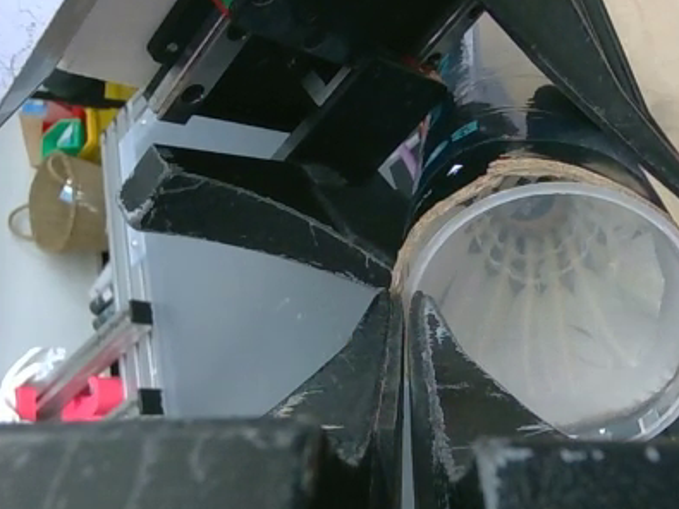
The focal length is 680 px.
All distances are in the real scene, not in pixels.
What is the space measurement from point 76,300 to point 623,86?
8.362 ft

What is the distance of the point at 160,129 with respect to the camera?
2.855ft

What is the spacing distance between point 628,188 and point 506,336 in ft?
0.144

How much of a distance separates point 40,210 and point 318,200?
2538mm

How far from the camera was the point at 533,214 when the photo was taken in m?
0.147

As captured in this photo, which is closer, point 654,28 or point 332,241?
point 332,241

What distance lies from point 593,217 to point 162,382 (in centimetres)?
68.5

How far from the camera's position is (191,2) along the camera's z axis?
0.170 meters

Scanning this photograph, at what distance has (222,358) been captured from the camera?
0.691 m

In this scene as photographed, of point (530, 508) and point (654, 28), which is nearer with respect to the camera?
point (530, 508)

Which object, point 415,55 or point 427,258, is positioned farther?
point 415,55

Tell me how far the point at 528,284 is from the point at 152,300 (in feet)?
2.331

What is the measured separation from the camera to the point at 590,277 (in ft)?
0.499

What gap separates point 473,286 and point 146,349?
700 mm

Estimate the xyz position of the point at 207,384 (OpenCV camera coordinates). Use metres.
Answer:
(-0.130, 0.129, 0.701)

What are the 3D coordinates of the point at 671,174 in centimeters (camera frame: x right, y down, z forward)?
(8.6, -2.1, 16.7)

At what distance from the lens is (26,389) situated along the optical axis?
3.094ft

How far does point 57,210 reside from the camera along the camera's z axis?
242.8 cm

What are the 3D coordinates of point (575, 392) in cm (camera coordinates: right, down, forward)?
(5.5, 3.2, 15.4)

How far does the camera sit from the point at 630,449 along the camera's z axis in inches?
1.27

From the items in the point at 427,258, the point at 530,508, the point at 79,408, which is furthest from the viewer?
the point at 79,408

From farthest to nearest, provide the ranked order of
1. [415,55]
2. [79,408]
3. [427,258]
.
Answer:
1. [79,408]
2. [415,55]
3. [427,258]

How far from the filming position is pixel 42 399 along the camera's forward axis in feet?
3.025
